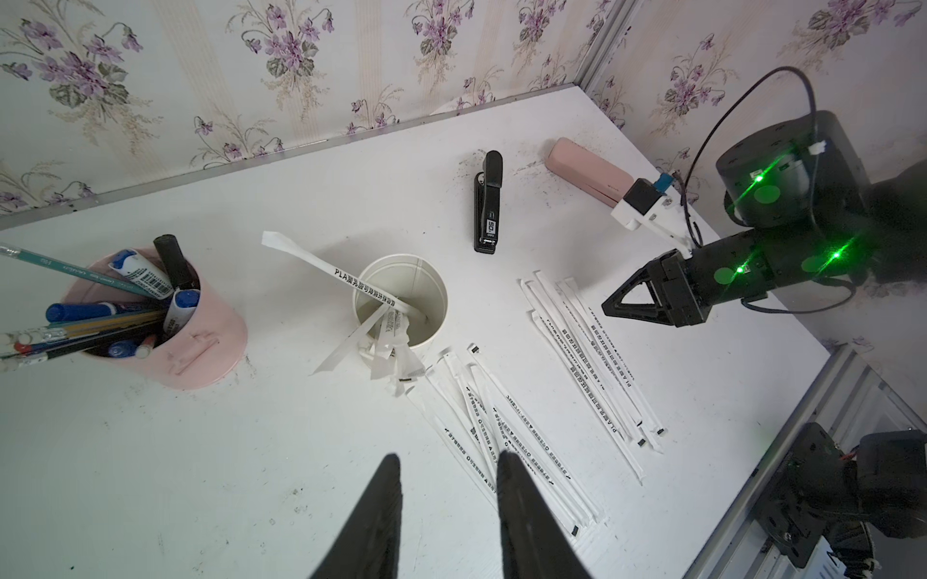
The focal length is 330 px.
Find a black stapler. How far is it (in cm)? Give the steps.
Location: (487, 182)
Edge pixels: (483, 252), (490, 151)
Span in pixels = √((490 − 483)² + (252 − 151)²) = 101 px
Physical span ≈ 15.1 cm
Depth = focal length × physical span / span in pixels = 330 × 15.1 / 101 = 49.3 cm
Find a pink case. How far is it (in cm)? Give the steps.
Location: (571, 161)
Edge pixels: (579, 188), (598, 156)
Span in pixels = √((598 − 579)² + (188 − 156)²) = 37 px
Physical span ≈ 7.0 cm
Depth = focal length × physical span / span in pixels = 330 × 7.0 / 37 = 62.4 cm
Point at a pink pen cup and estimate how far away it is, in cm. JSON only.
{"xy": [188, 363], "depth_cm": 28.6}
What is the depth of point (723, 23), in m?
0.581
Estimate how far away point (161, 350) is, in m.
0.252
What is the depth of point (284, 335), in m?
0.383
